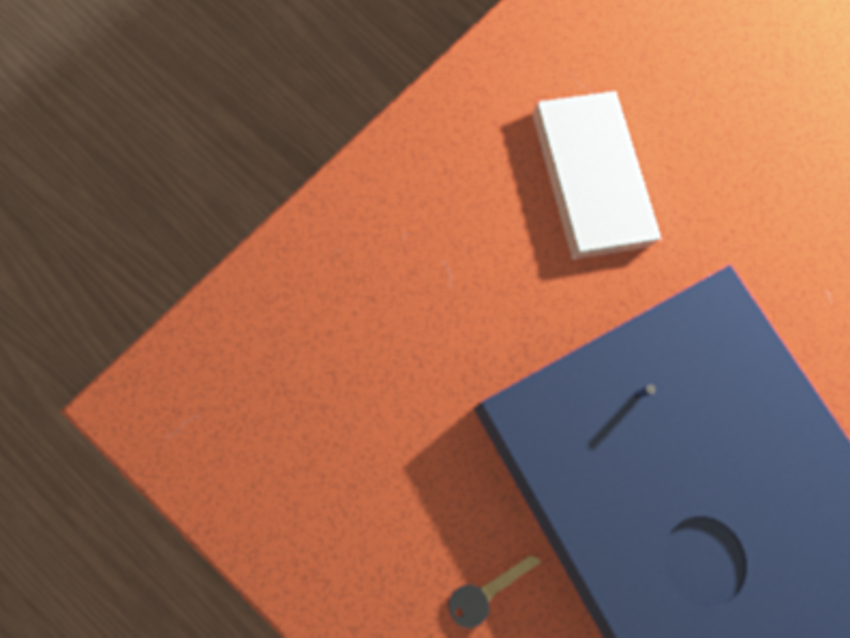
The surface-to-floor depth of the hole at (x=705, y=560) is 0.004 metres.
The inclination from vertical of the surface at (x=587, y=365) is 90°.
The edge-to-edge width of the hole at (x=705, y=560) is 0.041 metres.
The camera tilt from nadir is 17°.
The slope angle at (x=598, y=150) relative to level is 0°.
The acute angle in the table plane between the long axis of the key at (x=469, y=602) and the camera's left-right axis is 40°.
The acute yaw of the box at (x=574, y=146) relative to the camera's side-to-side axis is 78°.
